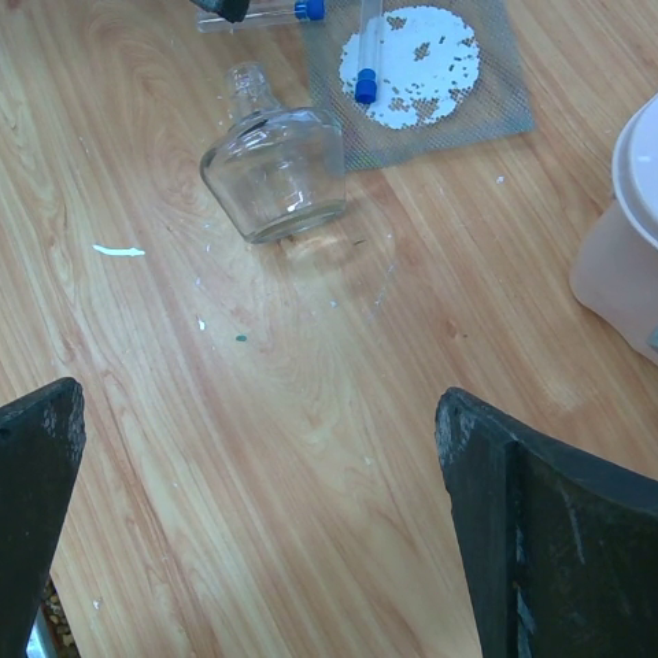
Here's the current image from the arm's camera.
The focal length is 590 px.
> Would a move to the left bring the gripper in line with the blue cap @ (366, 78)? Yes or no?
No.
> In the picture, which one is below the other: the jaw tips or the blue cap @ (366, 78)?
The jaw tips appear below the blue cap @ (366, 78) in the picture.
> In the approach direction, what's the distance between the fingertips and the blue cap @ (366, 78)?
Roughly 0.252 metres ahead of the tips.
